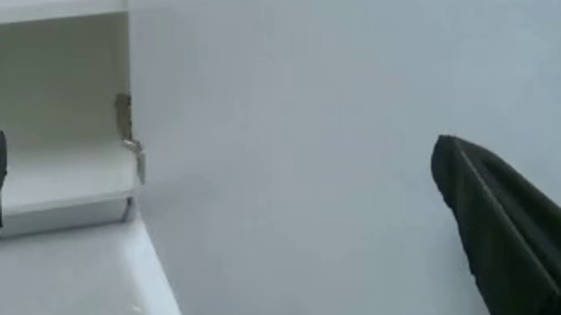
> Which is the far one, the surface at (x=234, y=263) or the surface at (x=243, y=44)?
the surface at (x=234, y=263)
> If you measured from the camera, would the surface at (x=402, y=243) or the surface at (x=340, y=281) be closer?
the surface at (x=402, y=243)
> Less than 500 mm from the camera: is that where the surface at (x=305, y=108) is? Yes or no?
yes
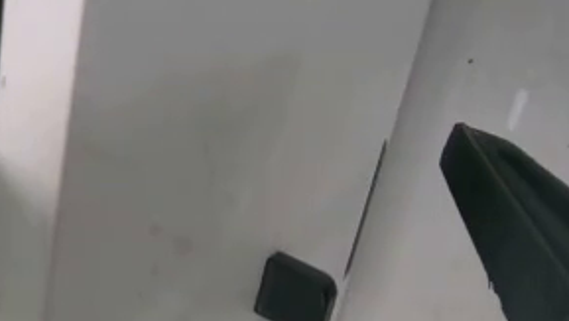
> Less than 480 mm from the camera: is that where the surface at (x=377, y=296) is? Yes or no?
no
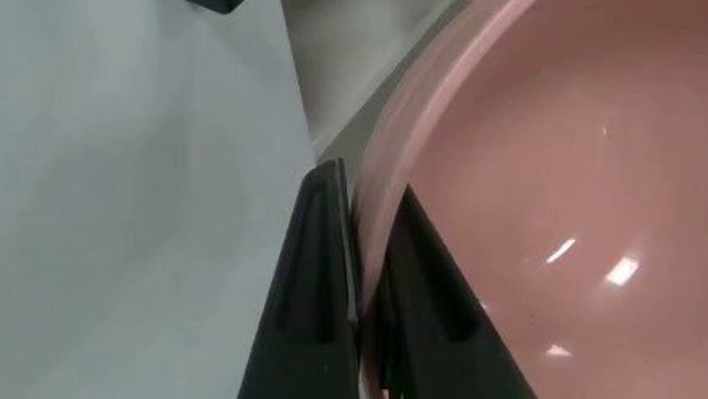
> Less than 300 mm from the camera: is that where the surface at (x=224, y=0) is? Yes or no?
yes
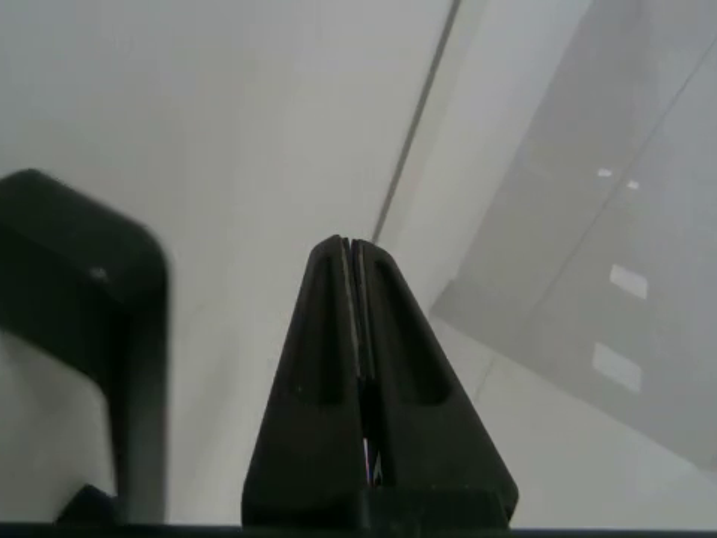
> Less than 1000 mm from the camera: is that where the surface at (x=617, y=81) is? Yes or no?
yes
